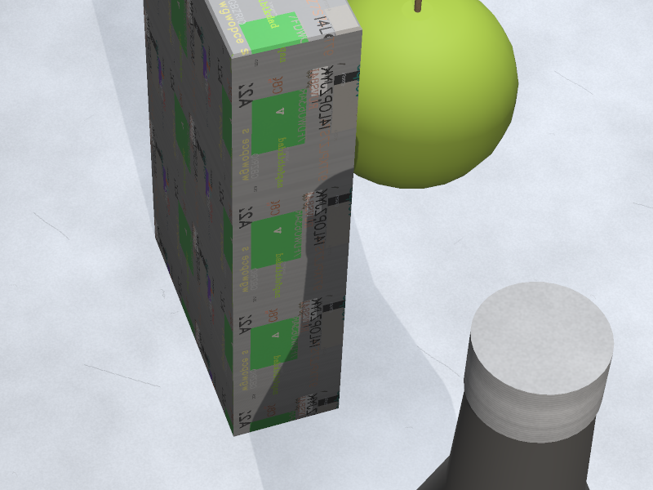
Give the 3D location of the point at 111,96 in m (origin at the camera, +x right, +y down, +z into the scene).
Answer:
(-0.085, -0.058, 0.780)

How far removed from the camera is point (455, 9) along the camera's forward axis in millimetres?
714

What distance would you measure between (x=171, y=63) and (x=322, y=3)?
84 mm

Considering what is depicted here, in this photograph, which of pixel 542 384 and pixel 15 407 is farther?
pixel 15 407

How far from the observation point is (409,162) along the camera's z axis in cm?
71.3

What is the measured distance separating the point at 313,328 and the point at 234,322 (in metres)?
0.030

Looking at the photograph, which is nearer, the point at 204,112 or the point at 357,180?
the point at 204,112

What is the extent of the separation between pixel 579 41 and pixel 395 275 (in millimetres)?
149

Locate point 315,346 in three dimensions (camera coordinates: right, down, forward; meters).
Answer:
(-0.004, 0.033, 0.652)

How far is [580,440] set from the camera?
423 mm

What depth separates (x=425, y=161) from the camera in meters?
0.713

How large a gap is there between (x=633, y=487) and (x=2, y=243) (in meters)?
0.245

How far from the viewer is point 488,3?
82.2cm

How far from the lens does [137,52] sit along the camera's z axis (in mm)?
796

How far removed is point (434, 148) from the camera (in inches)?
27.88

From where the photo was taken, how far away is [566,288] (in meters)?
0.422

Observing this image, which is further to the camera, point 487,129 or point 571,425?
point 487,129

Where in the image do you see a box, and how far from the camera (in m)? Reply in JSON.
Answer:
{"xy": [257, 191], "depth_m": 0.584}
